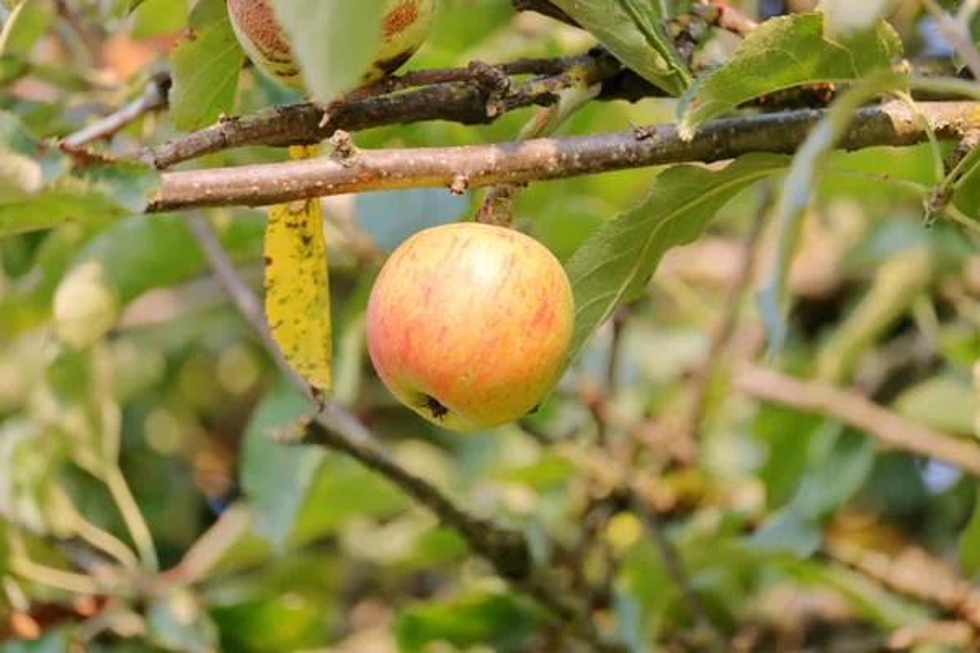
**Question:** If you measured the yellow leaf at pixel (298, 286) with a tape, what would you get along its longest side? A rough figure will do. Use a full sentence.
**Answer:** The length of the yellow leaf at pixel (298, 286) is about 9cm.

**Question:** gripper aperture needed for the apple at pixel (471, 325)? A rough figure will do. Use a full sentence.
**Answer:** A gripper closing on the apple at pixel (471, 325) needs an opening of about 7cm.

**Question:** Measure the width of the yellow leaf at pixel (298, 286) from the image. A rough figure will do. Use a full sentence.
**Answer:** Edge to edge, the yellow leaf at pixel (298, 286) spans 2cm.

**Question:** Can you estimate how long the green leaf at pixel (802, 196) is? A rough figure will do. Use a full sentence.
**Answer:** The actual length of the green leaf at pixel (802, 196) is close to 8cm.

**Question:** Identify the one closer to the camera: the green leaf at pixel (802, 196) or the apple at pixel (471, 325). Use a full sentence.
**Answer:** From the camera's viewpoint, the closer of the green leaf at pixel (802, 196) and the apple at pixel (471, 325) is the green leaf.

